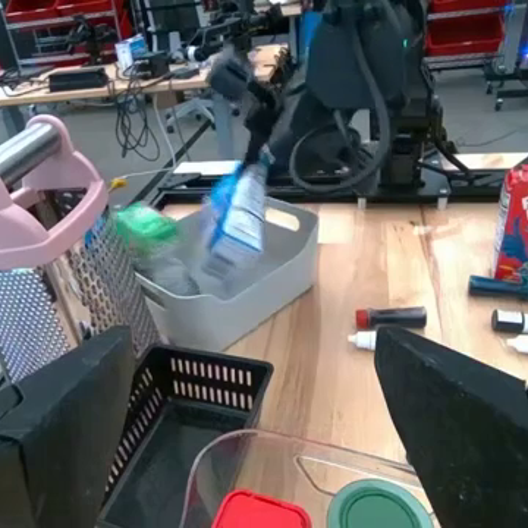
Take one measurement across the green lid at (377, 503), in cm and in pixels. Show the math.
Actual size ≈ 4.0 cm
Edge pixels: (330, 503), (420, 503)
Size in the image = 420 - 330 = 90 px
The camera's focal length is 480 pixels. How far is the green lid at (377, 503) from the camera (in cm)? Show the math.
Depth = focal length × actual size / size in the image = 480 × 4.0 / 90 = 21.3 cm
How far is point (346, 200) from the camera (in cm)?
71.0
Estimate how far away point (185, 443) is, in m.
0.386
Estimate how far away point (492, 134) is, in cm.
310.5
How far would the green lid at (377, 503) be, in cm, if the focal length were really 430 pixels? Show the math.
Depth = focal length × actual size / size in the image = 430 × 4.0 / 90 = 19.1 cm
